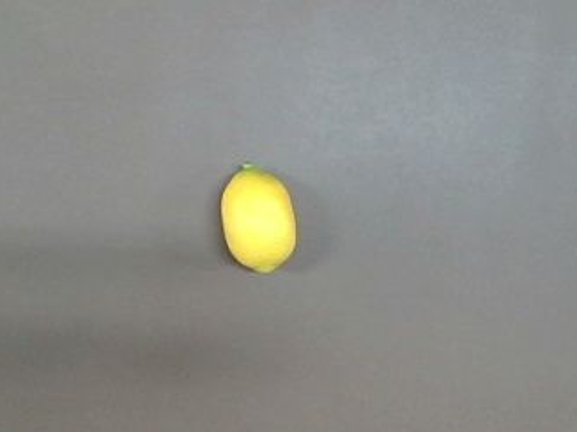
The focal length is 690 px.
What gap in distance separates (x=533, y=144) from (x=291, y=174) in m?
0.216

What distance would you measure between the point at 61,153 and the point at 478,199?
0.373 m

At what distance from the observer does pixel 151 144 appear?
23.93 inches

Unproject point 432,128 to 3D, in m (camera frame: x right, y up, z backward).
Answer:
(0.126, 0.076, -0.609)

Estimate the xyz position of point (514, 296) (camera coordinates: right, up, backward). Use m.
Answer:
(0.205, -0.073, -0.621)

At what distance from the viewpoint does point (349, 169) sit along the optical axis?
0.611 meters

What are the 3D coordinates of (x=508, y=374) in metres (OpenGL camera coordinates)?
(0.203, -0.146, -0.626)

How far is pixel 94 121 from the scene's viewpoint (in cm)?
60.6

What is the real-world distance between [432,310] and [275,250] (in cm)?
16.4

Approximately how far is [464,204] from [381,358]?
6.23 inches

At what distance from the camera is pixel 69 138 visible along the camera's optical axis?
23.88 inches

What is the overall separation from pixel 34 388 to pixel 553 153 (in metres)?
0.517

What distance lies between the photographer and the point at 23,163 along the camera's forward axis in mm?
608

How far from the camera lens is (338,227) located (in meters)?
0.615

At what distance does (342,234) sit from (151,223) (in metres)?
0.171

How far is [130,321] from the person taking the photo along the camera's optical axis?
0.619 metres

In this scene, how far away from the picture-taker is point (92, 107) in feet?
1.984

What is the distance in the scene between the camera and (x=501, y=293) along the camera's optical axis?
620 millimetres
